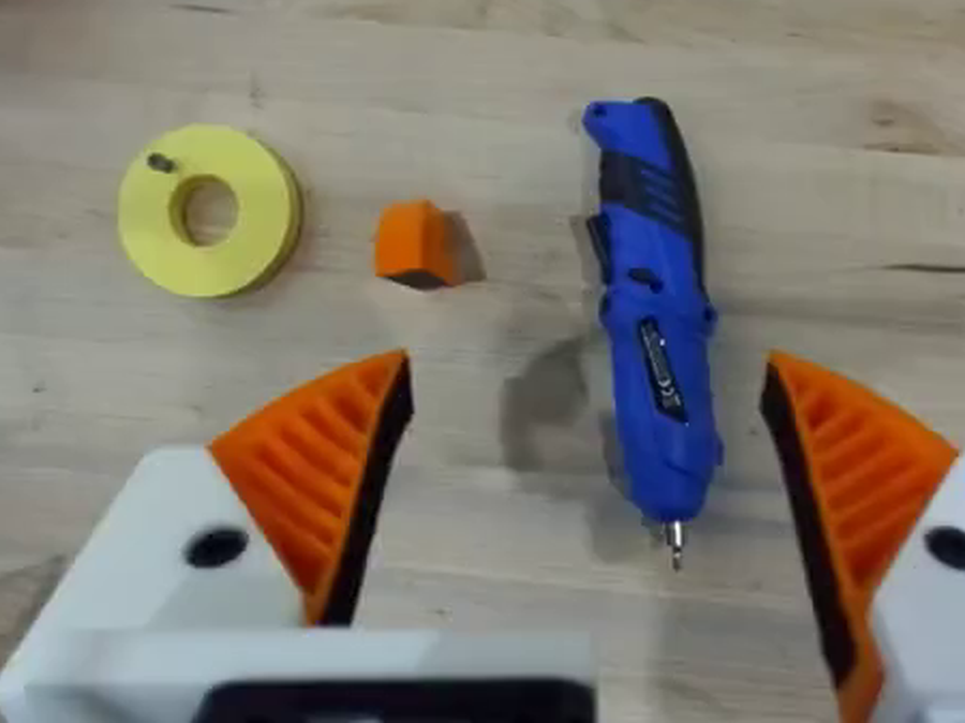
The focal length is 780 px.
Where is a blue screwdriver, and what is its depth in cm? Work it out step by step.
Location: (646, 292)
Opposite edges: (629, 101), (684, 525)
Apparent size = √((684 - 629)² + (525 - 101)²) = 428 px
True size ≈ 20.5 cm
Distance from the camera = focal length · true size / apparent size = 780 · 20.5 / 428 = 37.4 cm
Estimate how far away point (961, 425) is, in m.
0.405
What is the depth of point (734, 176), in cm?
41.2
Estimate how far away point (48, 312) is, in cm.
41.9
